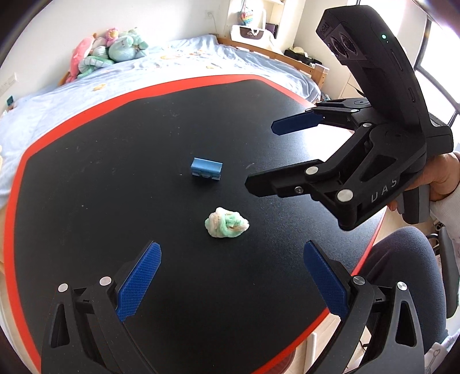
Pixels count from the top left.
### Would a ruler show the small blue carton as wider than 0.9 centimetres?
yes

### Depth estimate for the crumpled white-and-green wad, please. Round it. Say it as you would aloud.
fifteen centimetres

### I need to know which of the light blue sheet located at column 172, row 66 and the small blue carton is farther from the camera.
the light blue sheet

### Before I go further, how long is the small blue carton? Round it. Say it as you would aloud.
three centimetres

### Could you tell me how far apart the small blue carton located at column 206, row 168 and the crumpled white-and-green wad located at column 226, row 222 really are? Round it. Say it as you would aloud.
six centimetres

